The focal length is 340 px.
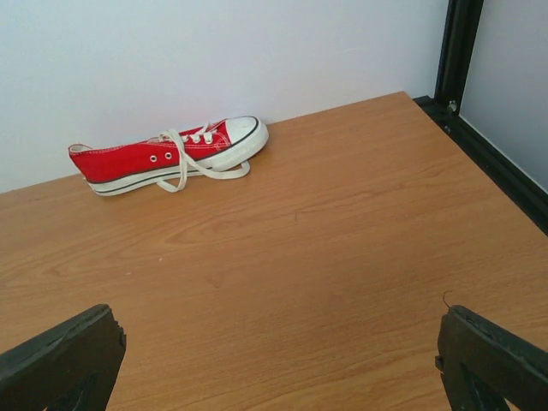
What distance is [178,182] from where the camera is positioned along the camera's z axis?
17.54 inches

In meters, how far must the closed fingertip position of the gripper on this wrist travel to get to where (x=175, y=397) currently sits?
0.209

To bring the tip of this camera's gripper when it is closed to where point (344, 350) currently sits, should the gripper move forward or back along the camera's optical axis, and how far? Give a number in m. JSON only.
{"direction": "forward", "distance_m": 0.160}

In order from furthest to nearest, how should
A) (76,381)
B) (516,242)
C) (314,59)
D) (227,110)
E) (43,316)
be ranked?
(227,110), (314,59), (43,316), (516,242), (76,381)

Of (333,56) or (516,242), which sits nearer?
(516,242)

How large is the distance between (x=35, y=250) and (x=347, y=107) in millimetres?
463

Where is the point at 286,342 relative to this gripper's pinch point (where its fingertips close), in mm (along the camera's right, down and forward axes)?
(9, 77, 173)

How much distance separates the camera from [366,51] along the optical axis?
1.490ft

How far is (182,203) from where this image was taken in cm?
41.9

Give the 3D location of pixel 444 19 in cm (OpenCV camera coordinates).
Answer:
(22.6, -24.6, 43.9)

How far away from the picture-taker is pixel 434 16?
43.5 cm

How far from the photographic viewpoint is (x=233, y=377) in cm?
25.7

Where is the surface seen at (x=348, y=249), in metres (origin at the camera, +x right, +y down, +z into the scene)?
(0.071, 0.043, 0.321)

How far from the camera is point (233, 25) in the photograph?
411 millimetres

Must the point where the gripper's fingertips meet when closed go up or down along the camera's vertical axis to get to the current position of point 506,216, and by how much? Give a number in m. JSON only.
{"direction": "up", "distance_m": 0.023}

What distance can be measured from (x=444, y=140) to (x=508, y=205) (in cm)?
11.8

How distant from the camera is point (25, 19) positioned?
0.378 m

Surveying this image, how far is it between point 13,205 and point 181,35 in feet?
1.159

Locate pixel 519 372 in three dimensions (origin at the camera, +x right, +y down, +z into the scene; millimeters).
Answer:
(46, 31, 62)

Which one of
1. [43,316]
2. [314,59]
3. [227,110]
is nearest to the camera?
[43,316]

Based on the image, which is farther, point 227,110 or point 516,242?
point 227,110

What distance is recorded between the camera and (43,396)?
0.210 ft

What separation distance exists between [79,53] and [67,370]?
0.450 metres

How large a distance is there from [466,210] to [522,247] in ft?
0.189

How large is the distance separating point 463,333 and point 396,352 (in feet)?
0.626

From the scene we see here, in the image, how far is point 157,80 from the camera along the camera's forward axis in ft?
1.458

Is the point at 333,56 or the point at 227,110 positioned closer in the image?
the point at 333,56
